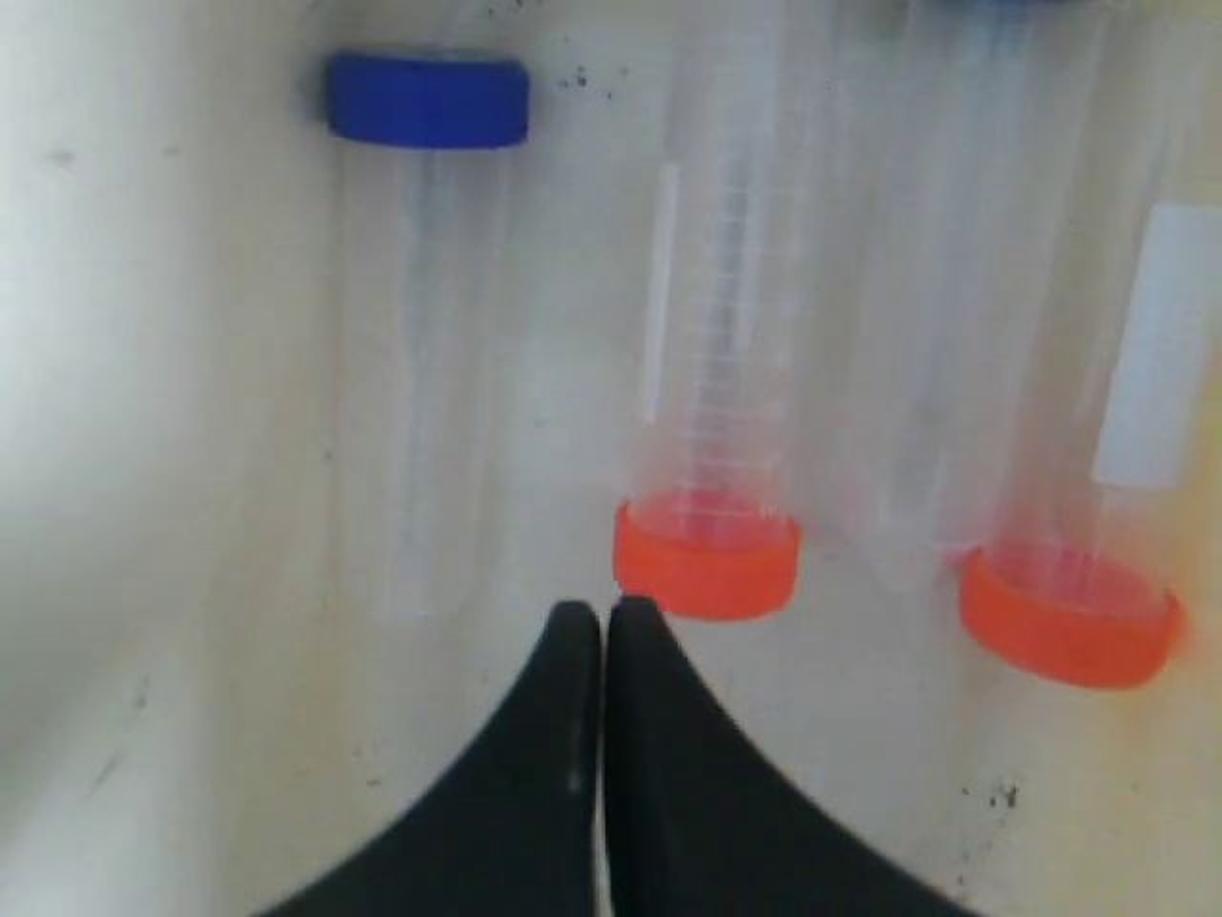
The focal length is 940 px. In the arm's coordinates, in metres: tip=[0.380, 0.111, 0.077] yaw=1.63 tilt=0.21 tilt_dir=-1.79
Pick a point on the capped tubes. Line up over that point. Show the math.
Capped tubes: pixel (715, 383)
Going straight down, the gripper lands at: (671, 483)
Error right in the image ≈ 0.006 m
Error up in the image ≈ 0.018 m
Image right, in the arm's axes = (cos(yaw), sin(yaw)) = (cos(1.63), sin(1.63)) = (-0.059, 0.998)
Image up, in the arm's axes = (-sin(yaw), cos(yaw)) = (-0.998, -0.059)
Move = error right × image right + error up × image up = 0.006 × (-0.059, 0.998) + 0.018 × (-0.998, -0.059) = (-0.018, 0.005) m
Target = tip + move = (0.380, 0.111) + (-0.018, 0.005) = (0.362, 0.116) m
Length of the move = √((-0.018)² + 0.005²) = 0.019 m
Lined up to begin with (within 0.02 m)? 0.019 < 0.02, so yes
